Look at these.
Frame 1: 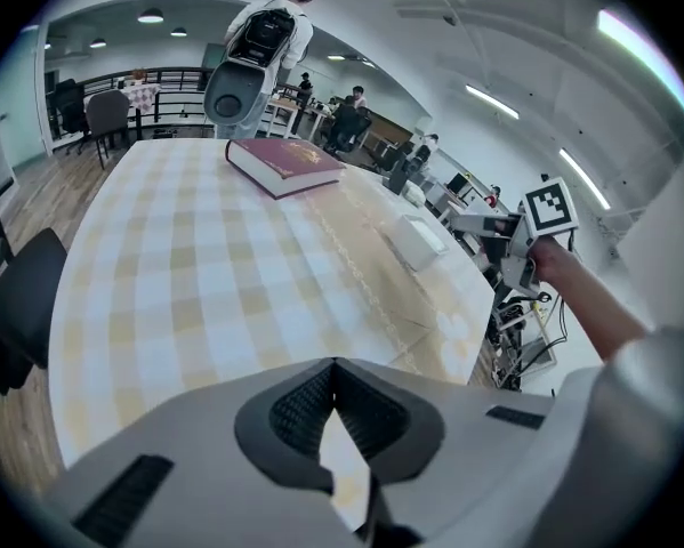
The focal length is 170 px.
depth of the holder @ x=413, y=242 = 14 inches
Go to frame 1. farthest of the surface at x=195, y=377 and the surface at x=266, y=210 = the surface at x=266, y=210
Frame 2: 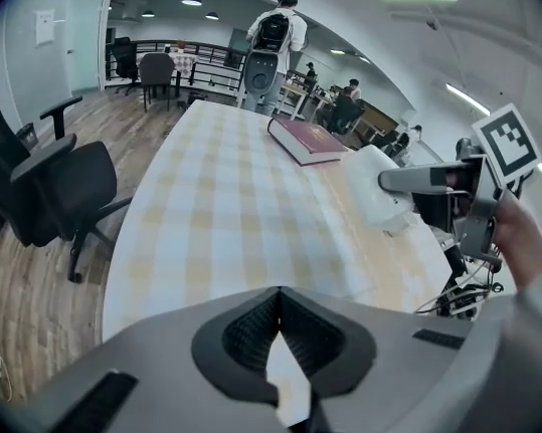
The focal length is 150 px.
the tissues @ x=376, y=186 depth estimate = 6 inches
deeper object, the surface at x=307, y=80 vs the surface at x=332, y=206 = the surface at x=307, y=80
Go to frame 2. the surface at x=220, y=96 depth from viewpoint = 101 inches
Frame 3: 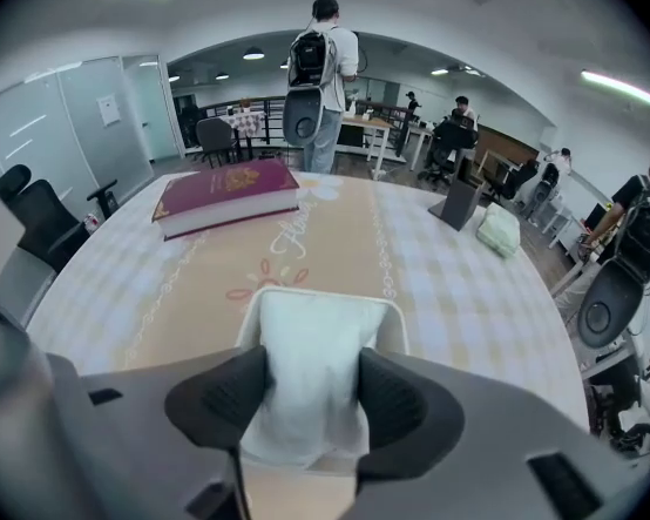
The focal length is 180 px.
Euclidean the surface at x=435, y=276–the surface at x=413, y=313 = 3 inches
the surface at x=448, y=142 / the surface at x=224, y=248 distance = 123 inches
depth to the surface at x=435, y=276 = 10 inches
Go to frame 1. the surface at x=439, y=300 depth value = 14 inches
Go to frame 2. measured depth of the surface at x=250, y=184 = 11 inches
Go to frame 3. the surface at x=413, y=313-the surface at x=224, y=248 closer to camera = the surface at x=413, y=313
